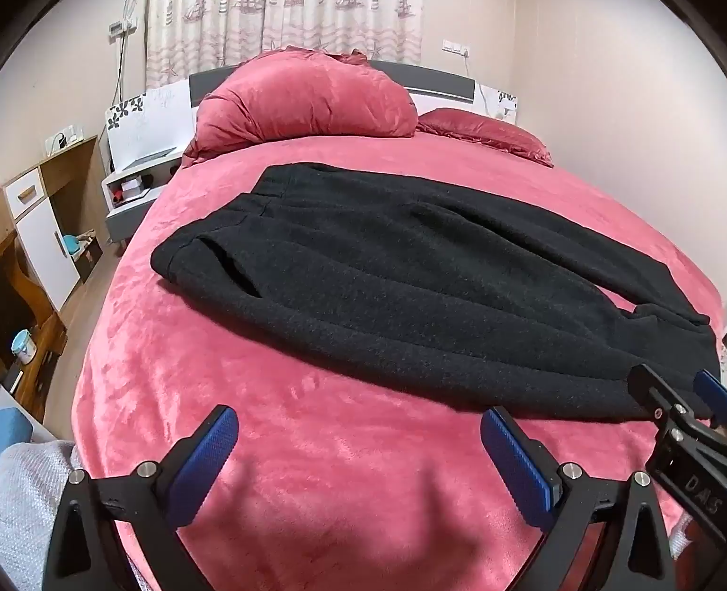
- Nearer to camera: the nightstand located at 135,184, or the large pink pillow located at 305,103? Format: JSON
- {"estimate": "large pink pillow"}
- From the camera's point of view, is the flatter pink pillow located at 484,130 or the pink bed located at 277,445 farther away? Format: JSON
- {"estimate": "flatter pink pillow"}
- Give me the range from the camera to point 471,477. In meters, please. Format: JSON
- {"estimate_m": 0.145}
- How far does the camera sit from point 260,487? In meters, please. Format: JSON
- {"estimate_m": 0.133}
- I wonder if point 189,290 is further away from the camera than point 519,470. Format: JSON
- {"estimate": true}
